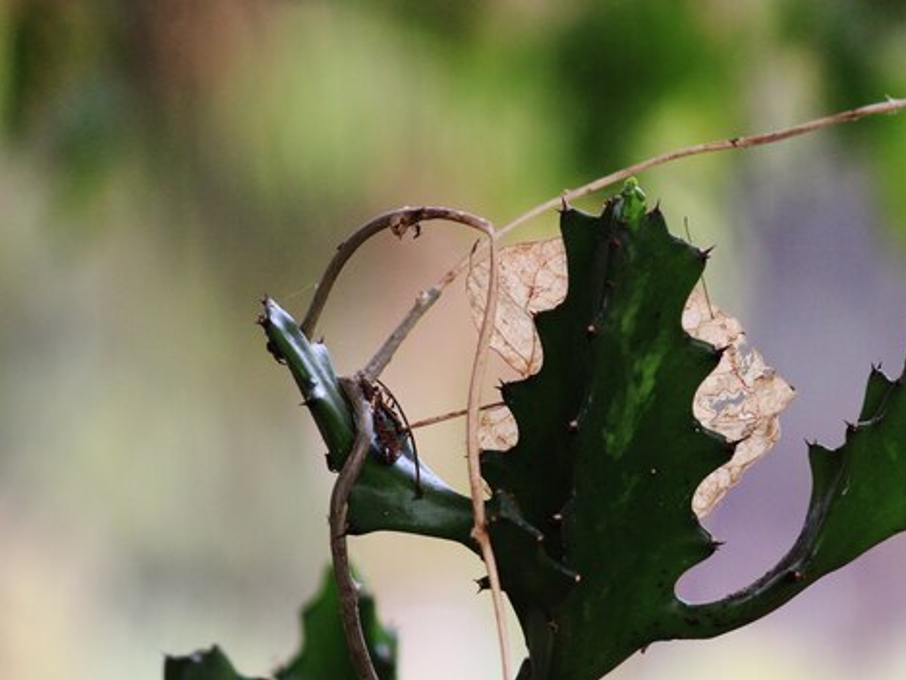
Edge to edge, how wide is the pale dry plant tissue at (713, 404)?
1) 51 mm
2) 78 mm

2

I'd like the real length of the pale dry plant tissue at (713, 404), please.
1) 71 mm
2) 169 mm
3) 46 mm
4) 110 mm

4

